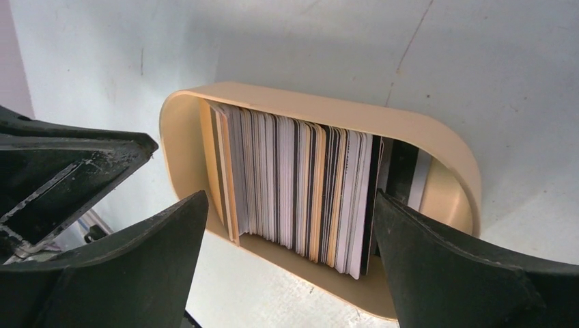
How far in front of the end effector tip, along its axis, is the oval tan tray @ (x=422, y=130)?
0.7cm
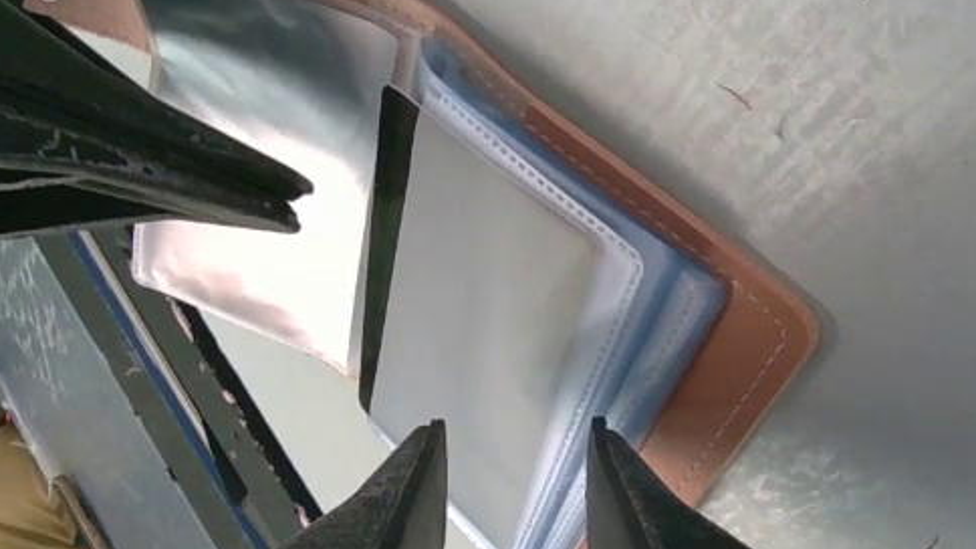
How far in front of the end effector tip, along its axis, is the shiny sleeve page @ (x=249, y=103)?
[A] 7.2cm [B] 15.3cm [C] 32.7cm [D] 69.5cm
[A]
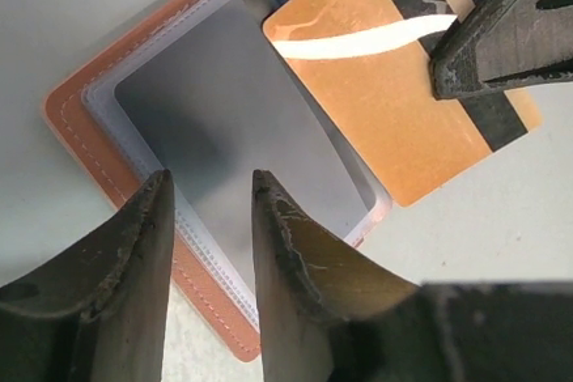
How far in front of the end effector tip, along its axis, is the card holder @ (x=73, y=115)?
1.2cm
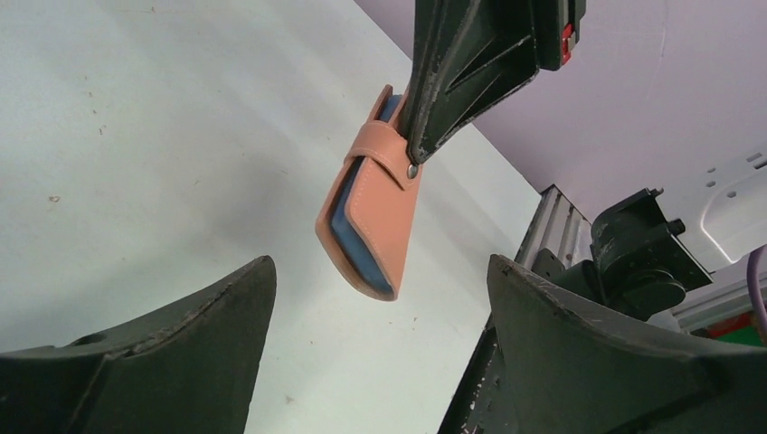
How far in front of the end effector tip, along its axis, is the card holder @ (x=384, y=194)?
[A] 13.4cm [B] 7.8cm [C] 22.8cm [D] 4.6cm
[D]
